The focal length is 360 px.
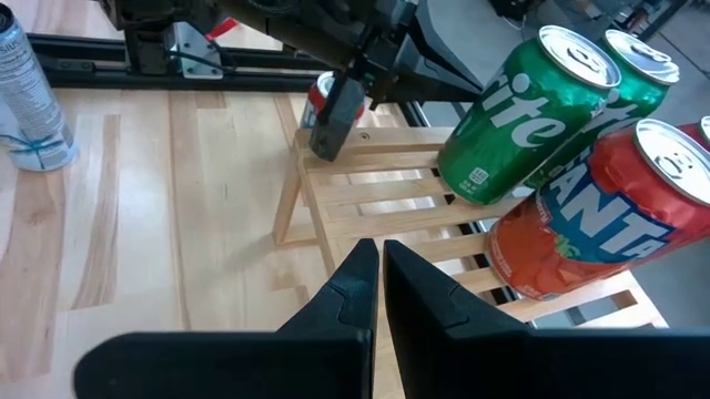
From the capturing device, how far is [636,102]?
234mm

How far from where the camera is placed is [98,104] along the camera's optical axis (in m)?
0.44

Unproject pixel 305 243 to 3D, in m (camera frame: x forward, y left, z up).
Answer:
(0.415, 0.054, -0.054)

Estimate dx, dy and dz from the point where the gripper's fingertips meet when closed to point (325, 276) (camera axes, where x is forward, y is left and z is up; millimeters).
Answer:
(290, 41, -70)

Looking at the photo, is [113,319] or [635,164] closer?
[635,164]

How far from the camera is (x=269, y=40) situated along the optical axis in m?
0.60

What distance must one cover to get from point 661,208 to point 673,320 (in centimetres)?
209.9

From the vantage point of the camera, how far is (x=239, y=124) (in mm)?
484

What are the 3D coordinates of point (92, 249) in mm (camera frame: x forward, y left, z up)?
(343, 250, -52)

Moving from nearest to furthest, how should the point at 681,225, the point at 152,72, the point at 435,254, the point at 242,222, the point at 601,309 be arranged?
the point at 681,225 < the point at 435,254 < the point at 601,309 < the point at 242,222 < the point at 152,72

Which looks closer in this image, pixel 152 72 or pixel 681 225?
pixel 681 225

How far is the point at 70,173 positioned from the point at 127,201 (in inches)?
2.61

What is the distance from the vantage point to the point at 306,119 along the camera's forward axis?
41.0 centimetres

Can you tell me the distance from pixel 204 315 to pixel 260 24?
0.26 m

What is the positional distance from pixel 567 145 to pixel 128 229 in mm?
407

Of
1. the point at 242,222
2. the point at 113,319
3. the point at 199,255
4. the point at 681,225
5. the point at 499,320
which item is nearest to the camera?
the point at 499,320

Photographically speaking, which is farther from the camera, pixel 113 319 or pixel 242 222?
pixel 242 222

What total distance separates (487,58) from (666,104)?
1691 mm

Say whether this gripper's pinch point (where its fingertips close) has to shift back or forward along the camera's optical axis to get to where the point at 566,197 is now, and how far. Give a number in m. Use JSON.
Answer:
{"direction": "forward", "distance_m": 0.090}

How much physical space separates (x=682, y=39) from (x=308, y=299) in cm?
516.1

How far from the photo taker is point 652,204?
16.6cm

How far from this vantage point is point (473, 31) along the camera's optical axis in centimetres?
274.6

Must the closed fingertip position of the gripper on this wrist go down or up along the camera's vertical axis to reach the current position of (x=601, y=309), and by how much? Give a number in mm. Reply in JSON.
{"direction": "down", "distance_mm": 69}

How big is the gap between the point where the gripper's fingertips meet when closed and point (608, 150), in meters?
0.15

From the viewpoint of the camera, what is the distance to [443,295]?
0.229 ft

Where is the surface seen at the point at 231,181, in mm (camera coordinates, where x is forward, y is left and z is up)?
(431, 145, 18)

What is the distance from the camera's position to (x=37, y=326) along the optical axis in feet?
0.98
